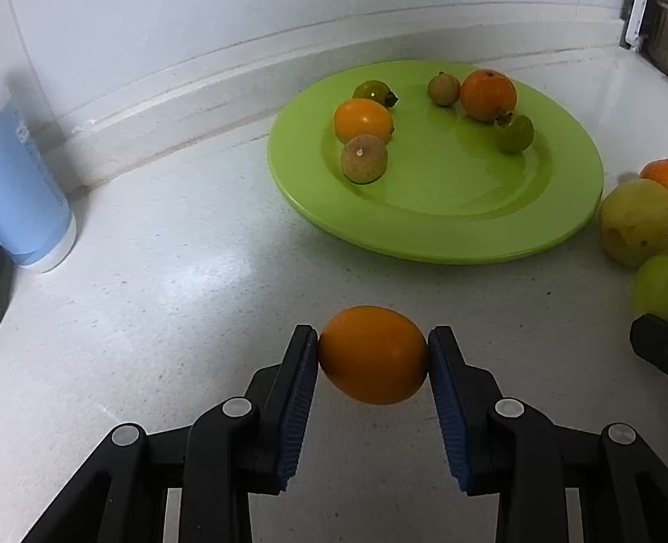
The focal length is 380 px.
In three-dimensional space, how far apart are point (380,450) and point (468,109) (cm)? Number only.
22.9

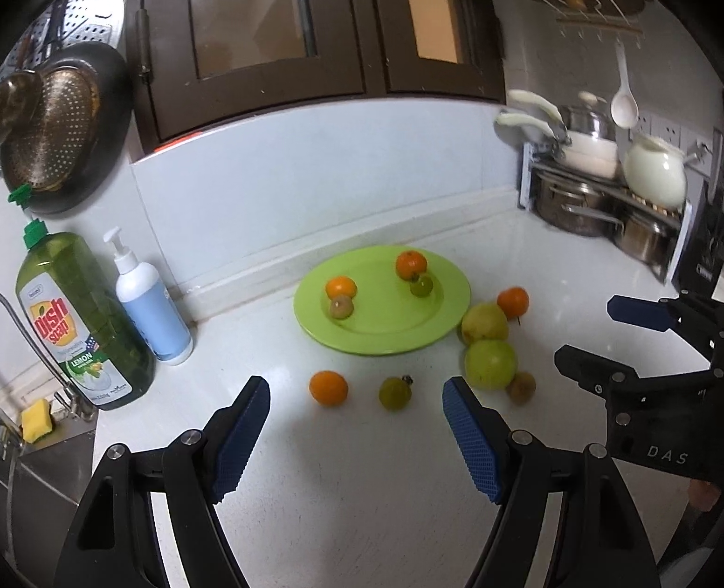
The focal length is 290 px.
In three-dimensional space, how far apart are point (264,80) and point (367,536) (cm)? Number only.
54.0

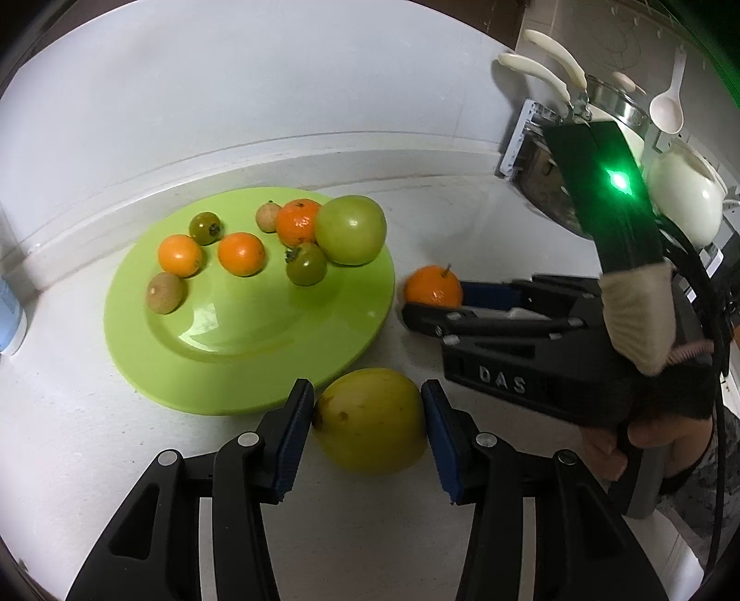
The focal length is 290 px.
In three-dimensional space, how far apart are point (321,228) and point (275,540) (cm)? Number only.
18.1

